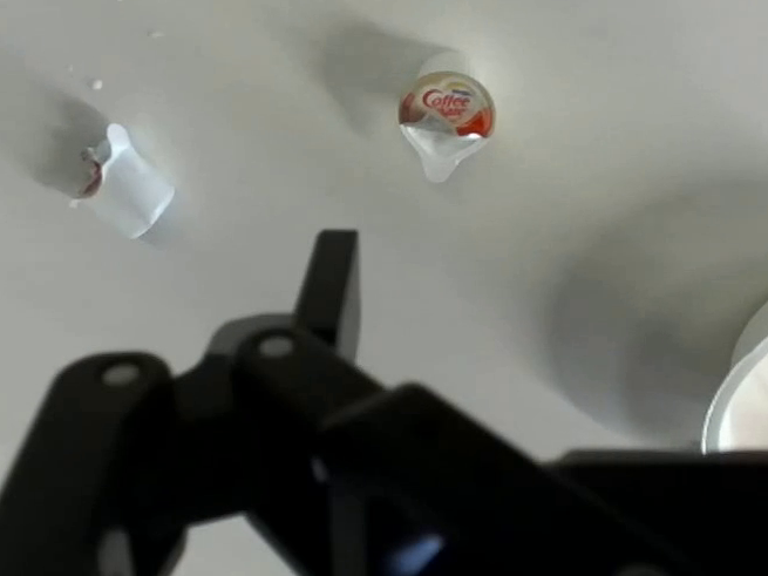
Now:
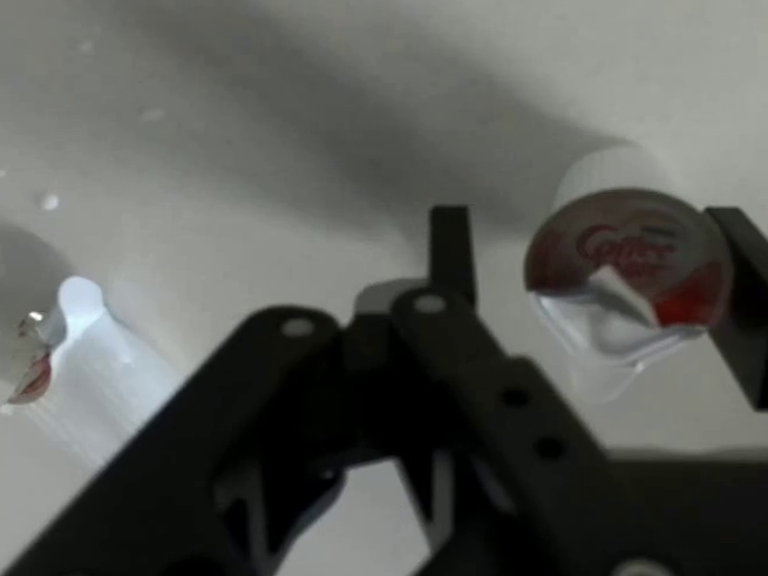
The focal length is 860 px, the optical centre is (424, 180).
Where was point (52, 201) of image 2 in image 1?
[98, 84]
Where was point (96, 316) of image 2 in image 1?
[127, 146]
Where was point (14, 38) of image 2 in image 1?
out of view
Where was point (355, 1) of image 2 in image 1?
out of view
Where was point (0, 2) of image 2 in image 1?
out of view
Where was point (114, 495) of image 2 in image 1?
on the gripper
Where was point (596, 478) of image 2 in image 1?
on the gripper
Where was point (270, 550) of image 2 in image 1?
on the gripper
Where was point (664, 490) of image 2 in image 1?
on the gripper
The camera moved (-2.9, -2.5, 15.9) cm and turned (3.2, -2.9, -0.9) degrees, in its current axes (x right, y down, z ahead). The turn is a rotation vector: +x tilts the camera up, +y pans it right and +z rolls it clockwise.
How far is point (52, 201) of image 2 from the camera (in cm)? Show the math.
Match in image 1: (98, 84)
Lens distortion: small
Without the rotation = (98, 84) rotated by (-3.2, 2.9, 0.9) degrees = (149, 129)
Shift in x = 149 − 52 = 97 px
Pixels from centre = 149 − 424 = -275 px
Depth = (focal length × move right − pixels from centre × move ahead) ÷ shift = (860 × (-2.9) − (-275) × 15.9) ÷ 97 = (-2494 − (-4372.5)) ÷ 97 = 1878.5 ÷ 97 = 19.4 cm
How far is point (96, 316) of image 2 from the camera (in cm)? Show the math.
Match in image 1: (127, 146)
Lens distortion: small
Without the rotation = (127, 146) rotated by (-3.2, 2.9, 0.9) degrees = (175, 190)
Shift in y = 190 − 316 = -126 px
Pixels from centre = 190 − 180 = 10 px
Depth = (focal length × move down − pixels from centre × move ahead) ÷ shift = (860 × (-2.5) − 10 × 15.9) ÷ (-126) = (-2150 − 159) ÷ (-126) = -2309 ÷ (-126) = 18.3 cm
